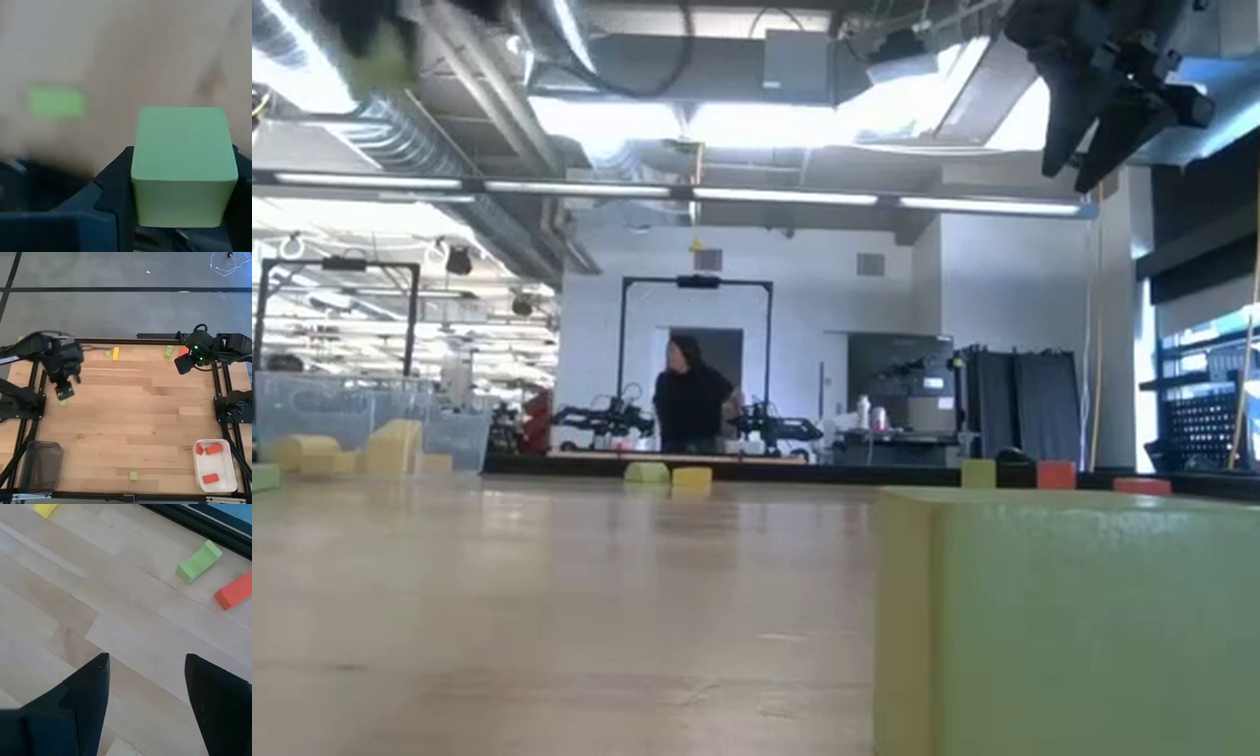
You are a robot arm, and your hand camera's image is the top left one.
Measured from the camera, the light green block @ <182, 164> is 8 cm away.
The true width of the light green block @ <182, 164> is 3 cm.
